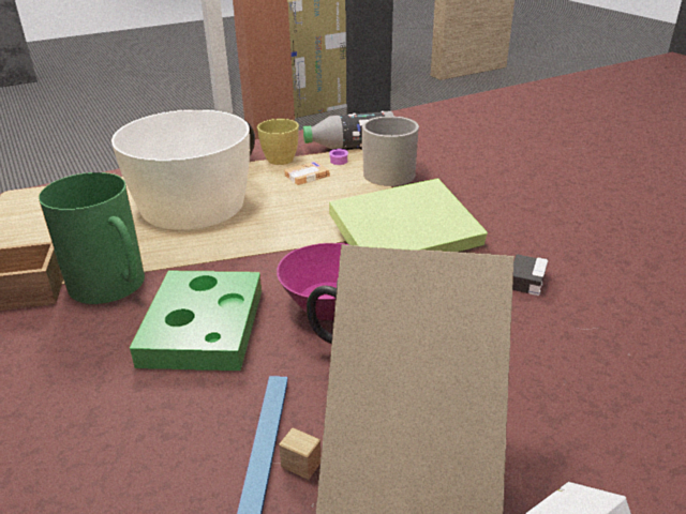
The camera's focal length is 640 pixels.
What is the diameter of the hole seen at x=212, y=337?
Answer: 0.02 m
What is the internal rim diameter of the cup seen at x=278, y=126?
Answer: 0.07 m
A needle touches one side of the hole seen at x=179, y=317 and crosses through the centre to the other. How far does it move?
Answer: 0.03 m
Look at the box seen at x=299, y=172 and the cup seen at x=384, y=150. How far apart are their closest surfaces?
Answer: 0.06 m
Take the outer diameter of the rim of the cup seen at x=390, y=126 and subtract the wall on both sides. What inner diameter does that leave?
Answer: 0.08 m
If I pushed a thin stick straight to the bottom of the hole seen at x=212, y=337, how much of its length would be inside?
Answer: 0.01 m
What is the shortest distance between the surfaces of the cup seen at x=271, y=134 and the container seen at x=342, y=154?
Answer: 0.06 m
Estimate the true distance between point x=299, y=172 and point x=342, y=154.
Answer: 0.11 m
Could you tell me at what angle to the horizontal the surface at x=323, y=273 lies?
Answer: 59°
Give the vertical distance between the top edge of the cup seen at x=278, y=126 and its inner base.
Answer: 0.06 m
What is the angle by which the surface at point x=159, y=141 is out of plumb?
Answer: 7°
